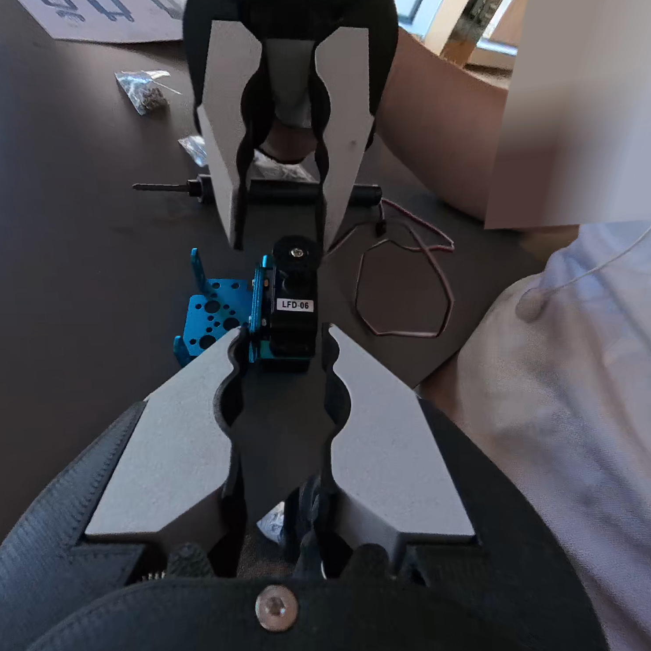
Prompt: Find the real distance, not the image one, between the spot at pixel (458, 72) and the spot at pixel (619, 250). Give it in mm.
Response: Approx. 185 mm

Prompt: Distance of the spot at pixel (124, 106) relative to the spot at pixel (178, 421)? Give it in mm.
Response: Approx. 289 mm

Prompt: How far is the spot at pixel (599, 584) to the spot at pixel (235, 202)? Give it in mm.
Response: Approx. 224 mm

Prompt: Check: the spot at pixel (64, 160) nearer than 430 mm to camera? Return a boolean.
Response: True

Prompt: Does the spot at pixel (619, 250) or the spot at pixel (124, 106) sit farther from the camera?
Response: The spot at pixel (124, 106)

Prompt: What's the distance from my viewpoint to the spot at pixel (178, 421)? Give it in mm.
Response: Approx. 82 mm

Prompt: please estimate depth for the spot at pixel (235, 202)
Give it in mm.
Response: Approx. 163 mm

